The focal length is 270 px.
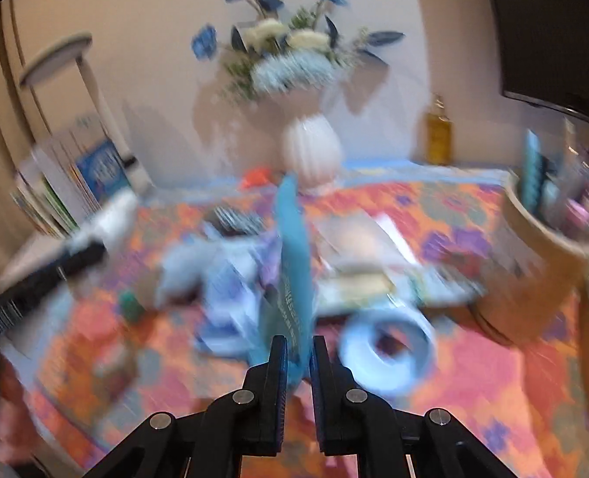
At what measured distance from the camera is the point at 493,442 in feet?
0.37

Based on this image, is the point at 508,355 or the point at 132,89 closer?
the point at 508,355

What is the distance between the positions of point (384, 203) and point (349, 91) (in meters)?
0.22

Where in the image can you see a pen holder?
(540, 267)

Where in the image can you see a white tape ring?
[387,354]

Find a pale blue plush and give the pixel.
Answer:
(187, 271)

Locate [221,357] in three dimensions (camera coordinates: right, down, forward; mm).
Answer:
(-71, 113, 235)

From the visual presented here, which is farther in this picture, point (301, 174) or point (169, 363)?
point (301, 174)

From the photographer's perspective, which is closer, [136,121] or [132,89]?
[132,89]

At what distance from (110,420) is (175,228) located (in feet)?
1.10

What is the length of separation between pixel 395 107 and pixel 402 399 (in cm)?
43.9

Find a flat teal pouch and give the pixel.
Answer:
[294, 271]

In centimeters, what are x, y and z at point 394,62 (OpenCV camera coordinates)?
(16.2, -30.0, 35.2)

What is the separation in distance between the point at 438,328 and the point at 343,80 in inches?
15.82

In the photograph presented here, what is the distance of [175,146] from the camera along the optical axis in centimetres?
53.9

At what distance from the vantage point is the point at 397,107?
406mm

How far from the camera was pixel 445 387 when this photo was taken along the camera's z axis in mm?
163

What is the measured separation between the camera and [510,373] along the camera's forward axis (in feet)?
0.49

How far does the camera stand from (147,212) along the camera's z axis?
503 millimetres

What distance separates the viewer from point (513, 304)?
14.8 centimetres

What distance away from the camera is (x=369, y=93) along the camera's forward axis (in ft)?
1.32
